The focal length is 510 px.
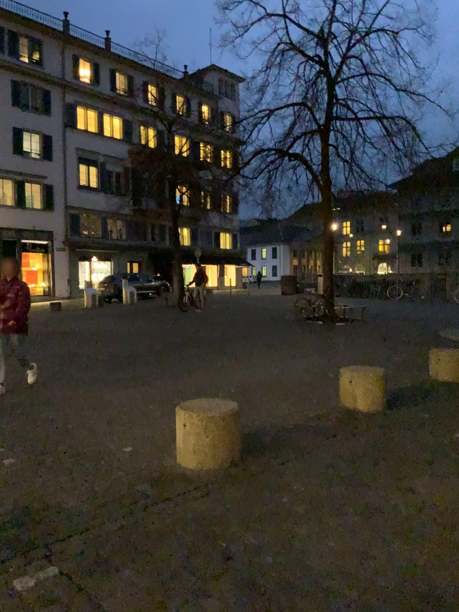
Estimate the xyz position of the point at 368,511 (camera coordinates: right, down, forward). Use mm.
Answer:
(825, 1255, 3000)

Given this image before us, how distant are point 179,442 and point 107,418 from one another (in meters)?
1.37

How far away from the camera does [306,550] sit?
101 inches

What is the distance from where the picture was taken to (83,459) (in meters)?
3.79

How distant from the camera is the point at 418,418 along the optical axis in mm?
4914

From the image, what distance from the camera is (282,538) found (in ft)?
8.81

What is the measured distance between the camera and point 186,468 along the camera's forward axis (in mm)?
3615

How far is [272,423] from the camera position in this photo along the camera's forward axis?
4777 mm

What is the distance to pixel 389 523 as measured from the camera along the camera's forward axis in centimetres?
286

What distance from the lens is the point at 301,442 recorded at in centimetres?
422

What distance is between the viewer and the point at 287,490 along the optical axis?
10.8ft

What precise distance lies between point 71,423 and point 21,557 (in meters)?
2.23

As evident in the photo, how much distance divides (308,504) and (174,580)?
1.08 m

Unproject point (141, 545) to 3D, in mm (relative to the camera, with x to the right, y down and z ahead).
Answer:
(-447, 1256, 2594)

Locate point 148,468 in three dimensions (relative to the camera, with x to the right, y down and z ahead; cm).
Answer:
(-57, 121, 362)
